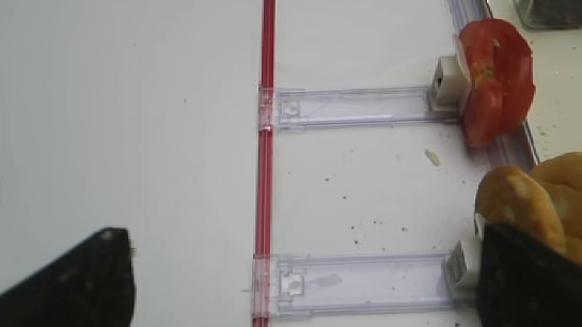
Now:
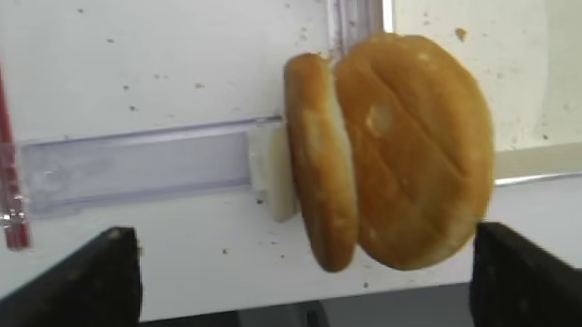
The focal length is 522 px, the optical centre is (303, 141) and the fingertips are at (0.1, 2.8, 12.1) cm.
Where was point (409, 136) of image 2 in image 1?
out of view
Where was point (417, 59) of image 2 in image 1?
[576, 156]
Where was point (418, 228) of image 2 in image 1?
out of view
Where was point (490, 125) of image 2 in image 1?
out of view
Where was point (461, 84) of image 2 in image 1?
out of view
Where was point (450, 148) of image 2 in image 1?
out of view
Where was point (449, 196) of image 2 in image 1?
out of view
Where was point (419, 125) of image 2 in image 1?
out of view
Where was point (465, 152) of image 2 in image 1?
out of view
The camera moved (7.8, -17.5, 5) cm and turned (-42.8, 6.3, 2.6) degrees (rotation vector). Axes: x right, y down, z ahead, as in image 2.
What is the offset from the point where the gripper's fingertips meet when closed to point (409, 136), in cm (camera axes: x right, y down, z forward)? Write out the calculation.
Same point in image 1: out of view, so can't triangulate
Estimated depth ≈ 18.8 cm
Right of the camera = (x − centre x) × depth / focal length = (409 − 303) × 18.8 / 522 = 3.8 cm
Down from the camera = (y − centre y) × depth / focal length = (136 − 141) × 18.8 / 522 = -0.2 cm
Offset = (right, down, depth) − fingertips = (3.8, -0.2, 18.8) − (0.1, 2.8, 12.1) = (3.7, -3.0, 6.7) cm
Is that point where the fingertips would close? no
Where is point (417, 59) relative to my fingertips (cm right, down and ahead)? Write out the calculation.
Same point in image 1: (576, 156)
Lens distortion: small
With the camera's turn undone = (576, 156) rotated by (42.8, -6.3, -2.6) degrees = (569, -318)
Shift in y = -318 − 59 = -377 px
Pixels from centre = -318 − 141 = -459 px
Depth = (focal length × move down − pixels from centre × move ahead) / shift = (522 × (-17.5) − (-459) × 5) / (-377) = (-9135 − (-2295)) / (-377) = -6840 / (-377) = 18.1 cm
Right of the camera = (x − centre x) × depth / focal length = (417 − 303) × 18.1 / 522 = 4.0 cm
Down from the camera = (y − centre y) × depth / focal length = (59 − 141) × 18.1 / 522 = -2.8 cm
Offset = (right, down, depth) − fingertips = (4.0, -2.8, 18.1) − (0.1, 2.8, 12.1) = (3.9, -5.6, 6.0) cm
Is that point where the fingertips would close? no
